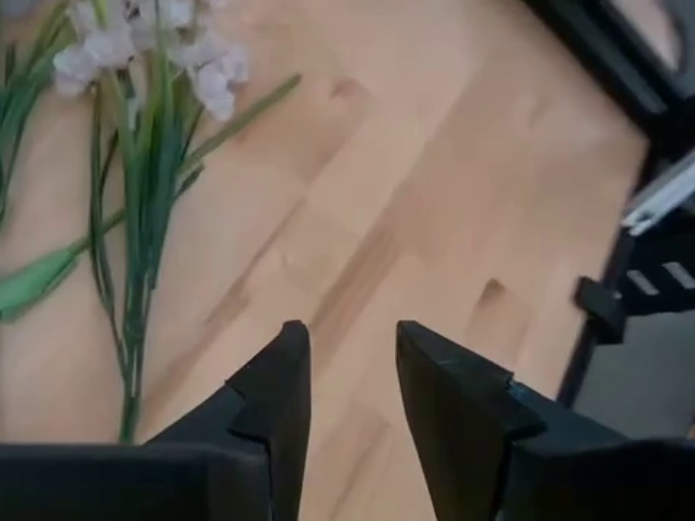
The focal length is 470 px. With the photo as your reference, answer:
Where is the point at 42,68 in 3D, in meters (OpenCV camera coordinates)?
(-0.161, -0.102, 0.234)

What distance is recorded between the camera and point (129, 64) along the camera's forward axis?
10.13 inches

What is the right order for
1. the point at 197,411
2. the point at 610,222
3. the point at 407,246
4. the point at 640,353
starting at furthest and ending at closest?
the point at 640,353 > the point at 610,222 > the point at 407,246 > the point at 197,411

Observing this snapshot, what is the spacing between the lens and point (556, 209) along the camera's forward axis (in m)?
0.40

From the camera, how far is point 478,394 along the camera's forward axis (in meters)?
0.07

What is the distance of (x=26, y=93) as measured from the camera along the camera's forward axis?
0.746ft

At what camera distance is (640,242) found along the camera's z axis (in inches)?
22.69

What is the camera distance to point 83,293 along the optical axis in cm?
22.1

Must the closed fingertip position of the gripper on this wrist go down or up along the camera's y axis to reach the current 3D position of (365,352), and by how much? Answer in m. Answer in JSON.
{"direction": "down", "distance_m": 0.036}

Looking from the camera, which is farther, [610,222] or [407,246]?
[610,222]

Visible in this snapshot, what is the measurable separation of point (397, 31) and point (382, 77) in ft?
0.15

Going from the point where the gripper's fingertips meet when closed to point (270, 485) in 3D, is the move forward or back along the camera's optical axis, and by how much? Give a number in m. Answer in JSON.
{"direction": "back", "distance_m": 0.050}

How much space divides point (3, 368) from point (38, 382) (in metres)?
0.02

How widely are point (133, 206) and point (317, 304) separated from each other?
11.7 cm

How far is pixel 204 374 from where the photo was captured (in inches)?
9.46

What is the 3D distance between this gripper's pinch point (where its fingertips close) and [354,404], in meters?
0.18

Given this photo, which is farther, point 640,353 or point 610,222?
point 640,353

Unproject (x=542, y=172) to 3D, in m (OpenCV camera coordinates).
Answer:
(0.160, -0.073, 0.405)

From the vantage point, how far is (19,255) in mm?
211

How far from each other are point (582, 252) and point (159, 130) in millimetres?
343

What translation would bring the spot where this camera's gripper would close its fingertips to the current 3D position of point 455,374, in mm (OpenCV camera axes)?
(17, -2, -33)

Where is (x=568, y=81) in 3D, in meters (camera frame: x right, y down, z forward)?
(0.202, -0.165, 0.452)

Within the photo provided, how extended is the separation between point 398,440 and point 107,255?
198mm

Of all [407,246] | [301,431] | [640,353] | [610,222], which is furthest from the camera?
[640,353]

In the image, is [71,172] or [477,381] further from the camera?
[71,172]

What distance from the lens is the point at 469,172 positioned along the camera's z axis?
36.5 cm

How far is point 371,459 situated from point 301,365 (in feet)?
0.71
